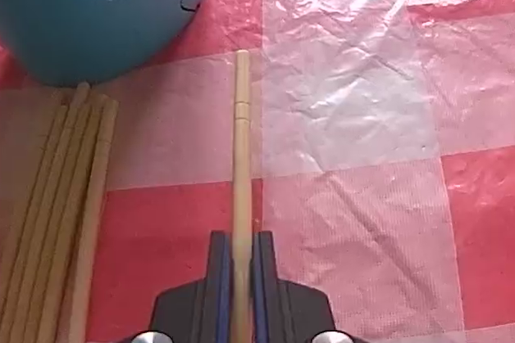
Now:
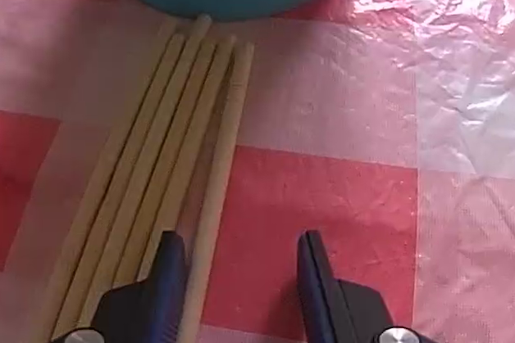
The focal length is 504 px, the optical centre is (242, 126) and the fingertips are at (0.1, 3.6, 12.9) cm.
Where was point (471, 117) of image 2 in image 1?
[317, 115]
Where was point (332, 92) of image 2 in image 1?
[185, 125]
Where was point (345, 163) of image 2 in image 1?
[197, 187]
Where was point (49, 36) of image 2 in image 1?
out of view
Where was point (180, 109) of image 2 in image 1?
[64, 171]
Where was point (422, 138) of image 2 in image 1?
[267, 148]
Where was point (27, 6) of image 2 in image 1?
out of view
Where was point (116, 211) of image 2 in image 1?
[24, 265]
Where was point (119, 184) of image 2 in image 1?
[25, 243]
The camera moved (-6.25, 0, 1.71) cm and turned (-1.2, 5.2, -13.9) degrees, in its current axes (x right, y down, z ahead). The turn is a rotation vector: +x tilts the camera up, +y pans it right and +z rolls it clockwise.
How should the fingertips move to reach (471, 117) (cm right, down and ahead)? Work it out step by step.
In image 1: (317, 115)
Lens distortion: too large to triangulate
Depth ≈ 14.7 cm
Right of the camera ≈ 7.2 cm
Down from the camera ≈ -0.3 cm
From the fingertips = (right, down, depth) − fingertips = (7.2, -0.3, 14.7) − (0.1, 3.6, 12.9) = (7.1, -3.9, 1.8) cm
Would the fingertips close on that exact spot? no
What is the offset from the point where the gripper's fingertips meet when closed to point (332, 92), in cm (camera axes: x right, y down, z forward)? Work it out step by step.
In image 1: (185, 125)
Lens distortion: small
Without the rotation = (185, 125) rotated by (1.2, -5.2, 13.9) degrees = (142, 95)
Disparity in x = 142 − 332 = -190 px
Pixels from centre = 142 − 242 = -100 px
Depth = (focal length × move right − pixels from centre × move ahead) ÷ disparity = (504 × (-6.25) − (-100) × 1.71) ÷ (-190) = (-3150 − (-171)) ÷ (-190) = -2979 ÷ (-190) = 15.7 cm
Right of the camera = (x − centre x) × depth ÷ focal length = (332 − 242) × 15.7 ÷ 504 = 2.8 cm
Down from the camera = (y − centre y) × depth ÷ focal length = (92 − 126) × 15.7 ÷ 504 = -1.1 cm
From the fingertips = (right, down, depth) − fingertips = (2.8, -1.1, 15.7) − (0.1, 3.6, 12.9) = (2.7, -4.7, 2.8) cm
Would the fingertips close on that exact spot? no
